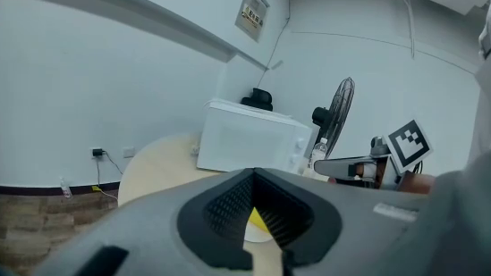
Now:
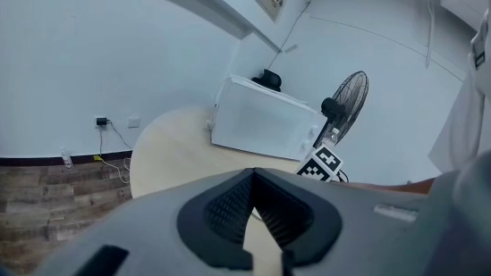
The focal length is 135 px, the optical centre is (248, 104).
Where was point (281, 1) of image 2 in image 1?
[261, 21]
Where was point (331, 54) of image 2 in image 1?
[316, 65]
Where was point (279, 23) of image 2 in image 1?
[262, 42]
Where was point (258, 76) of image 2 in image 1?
[248, 95]
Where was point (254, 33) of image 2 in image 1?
[238, 55]
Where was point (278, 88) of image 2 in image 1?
[269, 105]
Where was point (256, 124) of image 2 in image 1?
[238, 145]
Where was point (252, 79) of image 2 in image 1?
[241, 99]
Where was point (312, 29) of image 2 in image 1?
[295, 43]
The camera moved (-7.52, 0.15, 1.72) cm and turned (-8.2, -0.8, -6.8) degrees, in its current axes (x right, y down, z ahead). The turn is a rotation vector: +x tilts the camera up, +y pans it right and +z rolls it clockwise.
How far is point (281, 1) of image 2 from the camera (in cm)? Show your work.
In image 1: (261, 21)
Lens distortion: too large to triangulate
Depth by eye ≈ 133.2 cm
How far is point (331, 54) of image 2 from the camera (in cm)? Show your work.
In image 1: (316, 65)
Lens distortion: too large to triangulate
Depth by eye ≈ 148.3 cm
